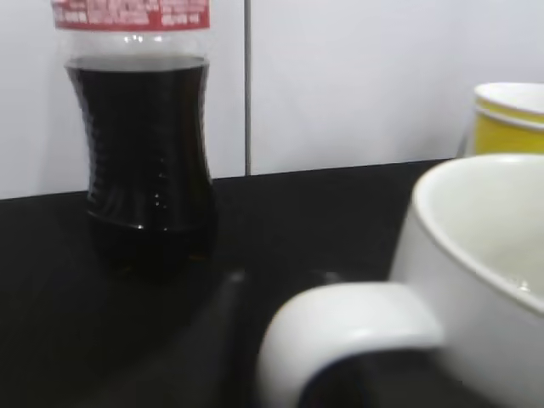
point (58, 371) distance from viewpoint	14 centimetres
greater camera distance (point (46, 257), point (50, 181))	point (50, 181)
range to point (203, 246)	20 centimetres
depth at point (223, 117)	29 centimetres
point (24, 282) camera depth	18 centimetres
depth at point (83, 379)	14 centimetres
